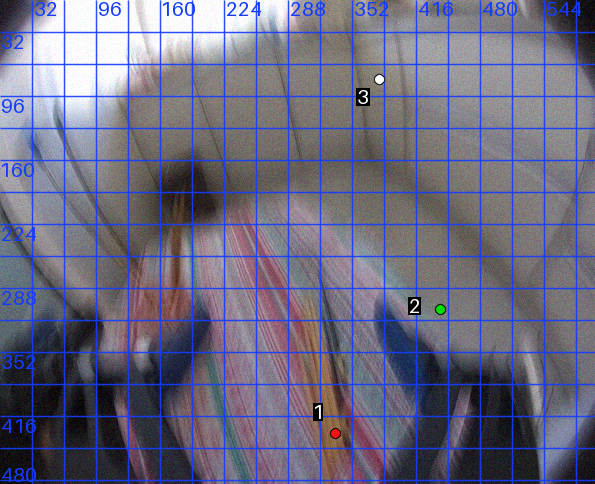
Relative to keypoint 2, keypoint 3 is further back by 26.3 centimetres.
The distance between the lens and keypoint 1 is 19.2 centimetres.
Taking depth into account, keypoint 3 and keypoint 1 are 118.2 centimetres apart.
